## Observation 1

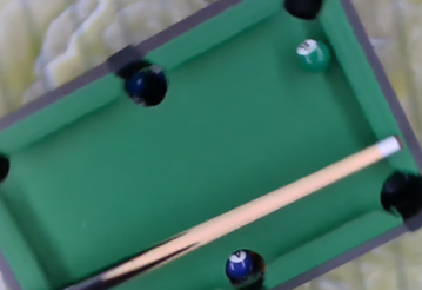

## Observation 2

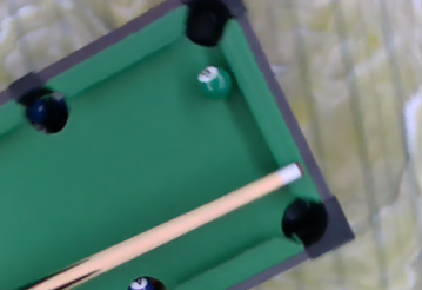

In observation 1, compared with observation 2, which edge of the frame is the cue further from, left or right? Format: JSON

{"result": "left"}

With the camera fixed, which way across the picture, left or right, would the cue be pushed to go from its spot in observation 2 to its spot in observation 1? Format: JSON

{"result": "right"}

